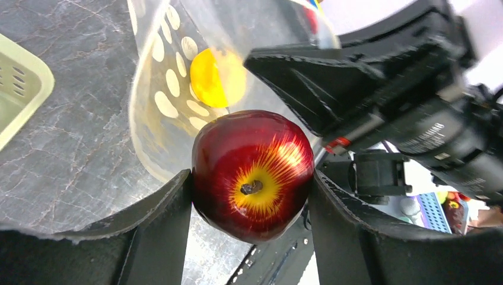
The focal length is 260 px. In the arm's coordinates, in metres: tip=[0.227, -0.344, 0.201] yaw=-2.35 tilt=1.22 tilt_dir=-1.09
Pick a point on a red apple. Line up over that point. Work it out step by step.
Red apple: pixel (254, 162)
Going straight down, the gripper lands at: (252, 175)
Error right in the picture ~ -0.021 m
Error up in the picture ~ 0.002 m
Picture right, in the arm's axes = (cos(yaw), sin(yaw)) = (cos(-2.35), sin(-2.35)) = (-0.703, -0.711)
Picture up, in the arm's axes = (-sin(yaw), cos(yaw)) = (0.711, -0.703)
Move = error right * picture right + error up * picture up = -0.021 * (-0.703, -0.711) + 0.002 * (0.711, -0.703) = (0.016, 0.014) m
Goal = tip + move = (0.227, -0.344) + (0.016, 0.014) = (0.243, -0.330) m
Distance to move = sqrt(0.016**2 + 0.014**2) = 0.021 m
Lined up before the move (within 0.02 m)? 0.021 >= 0.02, so no
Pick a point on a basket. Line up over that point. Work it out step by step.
Basket: pixel (26, 78)
Going straight down, the gripper lands at: (252, 175)
Error right in the picture ~ -0.113 m
Error up in the picture ~ 0.071 m
Picture right, in the arm's axes = (cos(yaw), sin(yaw)) = (cos(-2.35), sin(-2.35)) = (-0.703, -0.711)
Picture up, in the arm's axes = (-sin(yaw), cos(yaw)) = (0.711, -0.703)
Move = error right * picture right + error up * picture up = -0.113 * (-0.703, -0.711) + 0.071 * (0.711, -0.703) = (0.130, 0.030) m
Goal = tip + move = (0.227, -0.344) + (0.130, 0.030) = (0.357, -0.314) m
Distance to move = sqrt(0.130**2 + 0.030**2) = 0.133 m
Lined up before the move (within 0.02 m)? 0.133 >= 0.02, so no
